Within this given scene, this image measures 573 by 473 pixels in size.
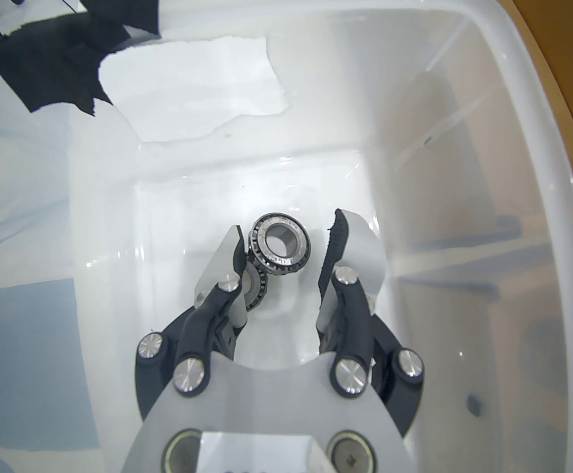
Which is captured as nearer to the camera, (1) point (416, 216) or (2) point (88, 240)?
(1) point (416, 216)

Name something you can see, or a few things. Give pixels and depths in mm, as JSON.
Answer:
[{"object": "steel roller bearing", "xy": [278, 244], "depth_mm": 134}, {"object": "torn white label", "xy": [193, 87], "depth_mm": 83}]

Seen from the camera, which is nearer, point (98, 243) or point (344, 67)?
point (344, 67)

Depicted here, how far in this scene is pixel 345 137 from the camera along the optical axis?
0.145 m

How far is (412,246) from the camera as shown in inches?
5.02

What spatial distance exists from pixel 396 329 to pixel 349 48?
15.8 cm

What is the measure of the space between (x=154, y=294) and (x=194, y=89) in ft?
0.414

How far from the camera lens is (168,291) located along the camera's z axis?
0.465 feet

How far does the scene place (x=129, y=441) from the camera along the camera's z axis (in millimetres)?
131

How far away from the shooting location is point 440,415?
0.380 feet

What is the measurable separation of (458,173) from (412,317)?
0.302ft

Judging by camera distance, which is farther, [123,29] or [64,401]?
[64,401]

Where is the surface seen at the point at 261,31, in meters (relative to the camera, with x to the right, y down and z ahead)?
(-0.008, -0.068, 0.066)

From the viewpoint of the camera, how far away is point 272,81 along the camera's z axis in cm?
8.7

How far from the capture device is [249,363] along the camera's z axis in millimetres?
140

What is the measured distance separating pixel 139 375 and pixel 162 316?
0.281ft

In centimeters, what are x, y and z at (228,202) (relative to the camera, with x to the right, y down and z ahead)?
(-4.2, -2.3, 14.8)

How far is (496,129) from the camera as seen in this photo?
0.222 feet
